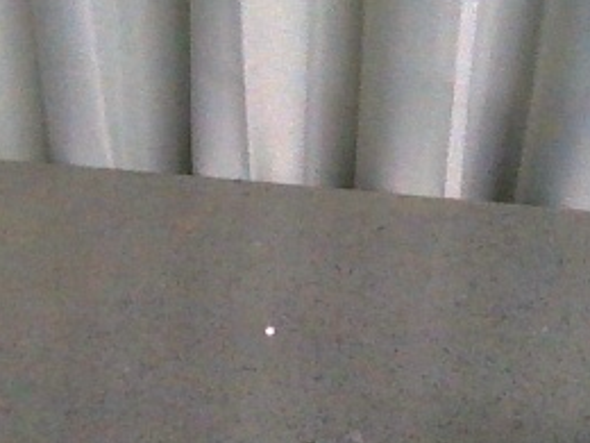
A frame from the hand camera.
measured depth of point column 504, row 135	0.689 meters.
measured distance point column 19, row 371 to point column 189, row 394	0.099 meters.
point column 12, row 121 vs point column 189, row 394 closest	Point column 189, row 394.
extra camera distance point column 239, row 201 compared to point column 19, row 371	0.204 meters.
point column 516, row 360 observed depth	0.517 meters.
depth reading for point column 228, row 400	0.479 meters.
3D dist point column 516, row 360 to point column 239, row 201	0.266 meters.
